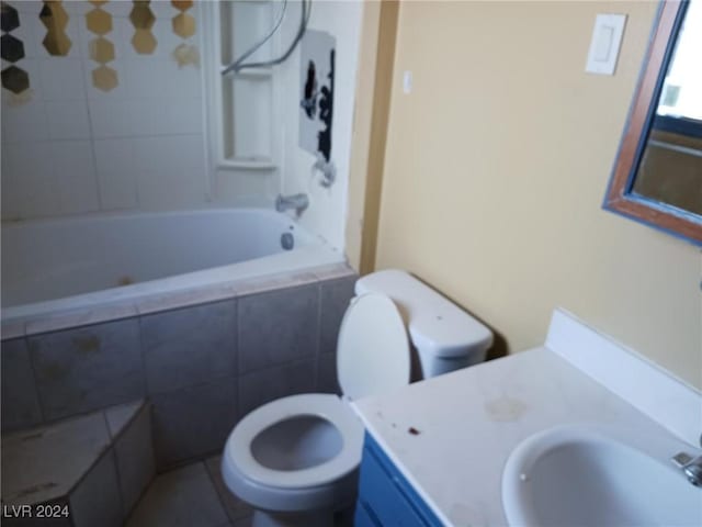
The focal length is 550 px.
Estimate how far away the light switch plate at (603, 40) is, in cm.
103.6
